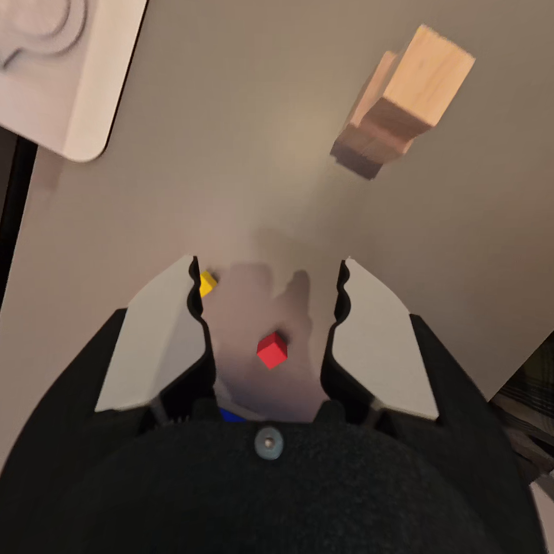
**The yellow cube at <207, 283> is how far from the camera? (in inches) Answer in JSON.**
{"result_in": 9.9}

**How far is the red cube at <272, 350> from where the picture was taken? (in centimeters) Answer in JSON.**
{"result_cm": 26.4}

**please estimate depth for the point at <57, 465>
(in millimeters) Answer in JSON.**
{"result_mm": 48}

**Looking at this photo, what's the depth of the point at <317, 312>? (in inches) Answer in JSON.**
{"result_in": 11.1}

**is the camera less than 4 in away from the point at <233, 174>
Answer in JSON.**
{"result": false}

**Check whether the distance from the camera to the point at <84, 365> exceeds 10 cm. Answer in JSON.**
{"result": false}

